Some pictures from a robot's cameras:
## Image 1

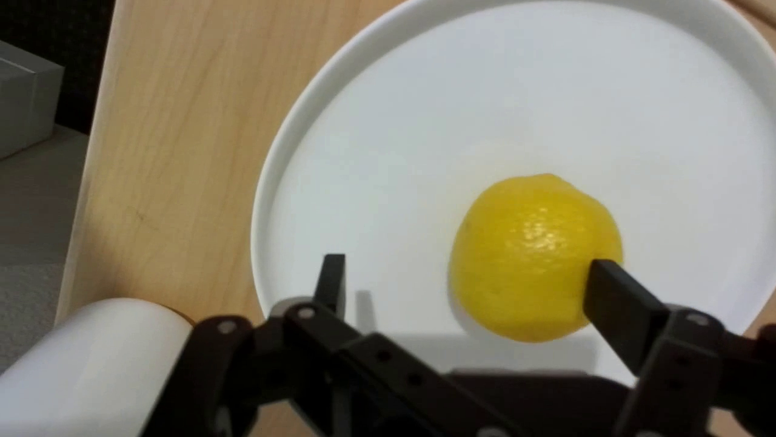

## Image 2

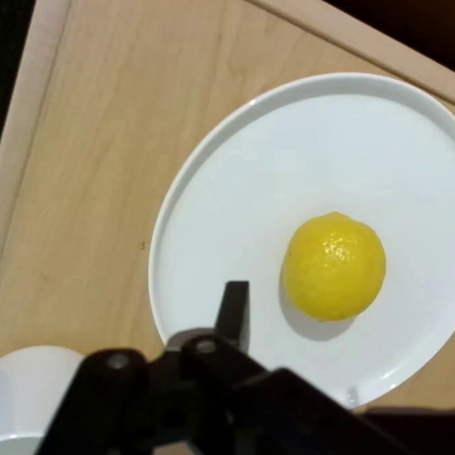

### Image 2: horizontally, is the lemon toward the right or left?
right

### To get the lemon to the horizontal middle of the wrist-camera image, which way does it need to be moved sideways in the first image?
left

